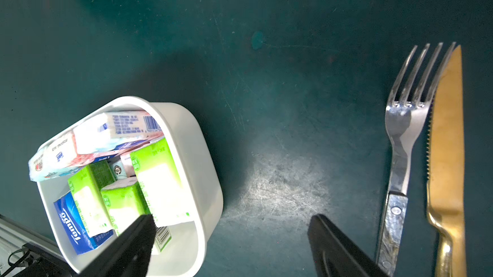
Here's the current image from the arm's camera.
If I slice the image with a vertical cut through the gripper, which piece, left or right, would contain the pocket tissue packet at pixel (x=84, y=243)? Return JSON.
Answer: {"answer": "left"}
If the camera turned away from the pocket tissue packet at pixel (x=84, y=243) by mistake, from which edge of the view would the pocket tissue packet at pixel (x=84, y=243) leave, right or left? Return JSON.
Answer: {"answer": "left"}
